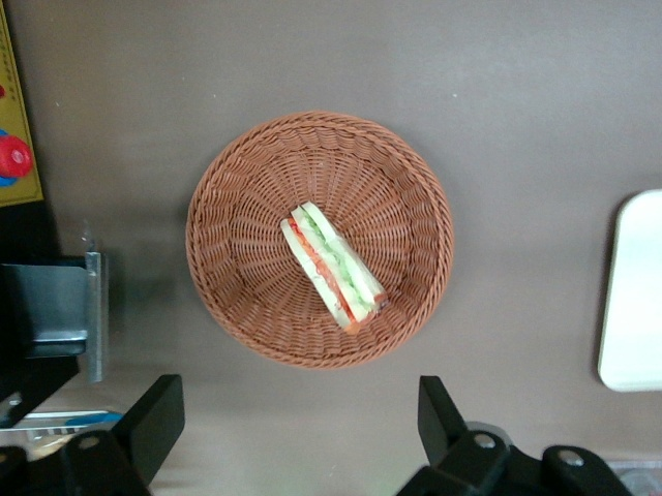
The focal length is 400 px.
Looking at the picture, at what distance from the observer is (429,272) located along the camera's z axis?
1.474 feet

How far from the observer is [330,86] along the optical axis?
439 mm

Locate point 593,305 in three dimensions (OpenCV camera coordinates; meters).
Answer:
(0.329, 0.066, 0.506)

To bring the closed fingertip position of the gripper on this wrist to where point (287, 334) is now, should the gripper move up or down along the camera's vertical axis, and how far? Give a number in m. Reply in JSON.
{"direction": "down", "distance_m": 0.048}

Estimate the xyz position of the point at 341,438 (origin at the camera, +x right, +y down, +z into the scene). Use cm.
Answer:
(1.2, 26.9, 58.0)

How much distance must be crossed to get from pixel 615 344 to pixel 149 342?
616mm

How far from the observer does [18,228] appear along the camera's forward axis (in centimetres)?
43.5

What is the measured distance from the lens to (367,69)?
0.433 meters

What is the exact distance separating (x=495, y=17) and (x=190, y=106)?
0.341 metres

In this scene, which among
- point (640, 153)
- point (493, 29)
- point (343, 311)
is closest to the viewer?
point (343, 311)

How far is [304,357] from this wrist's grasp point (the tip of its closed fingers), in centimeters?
32.8

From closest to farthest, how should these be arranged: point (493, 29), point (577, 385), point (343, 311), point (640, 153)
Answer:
point (343, 311)
point (493, 29)
point (640, 153)
point (577, 385)

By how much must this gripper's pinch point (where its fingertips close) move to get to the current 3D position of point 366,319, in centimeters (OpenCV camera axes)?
(4.3, 1.1, 22.0)

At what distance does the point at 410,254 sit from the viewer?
1.573ft

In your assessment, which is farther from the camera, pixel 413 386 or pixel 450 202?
pixel 413 386

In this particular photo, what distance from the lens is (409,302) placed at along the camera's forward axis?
0.471 metres

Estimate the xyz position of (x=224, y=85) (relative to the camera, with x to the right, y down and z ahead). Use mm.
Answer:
(-120, -186, 442)

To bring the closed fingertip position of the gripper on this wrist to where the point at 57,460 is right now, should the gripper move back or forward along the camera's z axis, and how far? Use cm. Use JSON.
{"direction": "back", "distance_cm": 6.3}

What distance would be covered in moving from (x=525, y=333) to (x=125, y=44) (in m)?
0.587

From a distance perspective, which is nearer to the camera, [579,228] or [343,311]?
[343,311]

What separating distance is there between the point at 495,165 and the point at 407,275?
0.532ft

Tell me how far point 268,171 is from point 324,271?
5.38 inches

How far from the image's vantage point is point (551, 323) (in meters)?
0.515

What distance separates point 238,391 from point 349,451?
0.609ft

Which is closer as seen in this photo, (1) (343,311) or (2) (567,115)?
(1) (343,311)

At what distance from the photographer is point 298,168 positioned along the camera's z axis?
1.488 ft

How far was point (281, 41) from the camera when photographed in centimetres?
42.8
